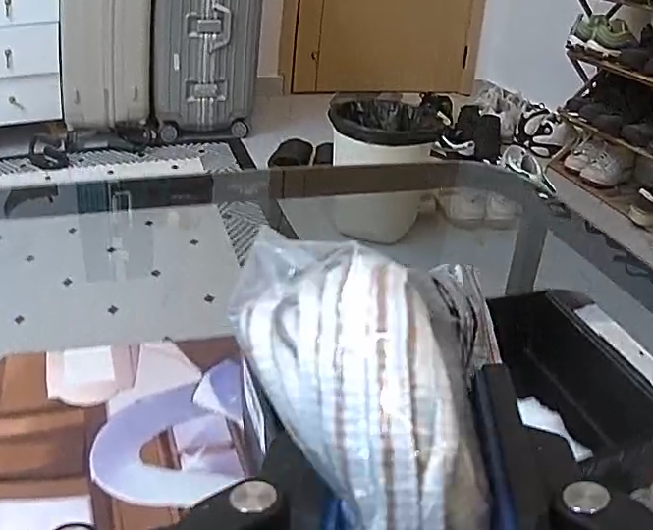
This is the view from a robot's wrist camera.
<question>Is distance camera to pixel (568, 140) smaller than 13 feet? Format: JSON</question>
<answer>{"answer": true}</answer>
<question>Is pixel (363, 63) more in the foreground than the bin at (582, 369)? Format: JSON</question>
<answer>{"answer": false}</answer>
<question>Does pixel (112, 55) fall at a range of less than 3 feet from the camera? Format: JSON</question>
<answer>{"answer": false}</answer>
<question>Work out how much farther pixel (128, 72) lies from the camera than pixel (358, 160) does. I need it in feet. Format: JSON</question>
<answer>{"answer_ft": 1.6}</answer>
<question>Compute the depth of pixel (195, 462) in camera coordinates. I need it in feet. Format: JSON</question>
<answer>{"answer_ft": 1.0}</answer>
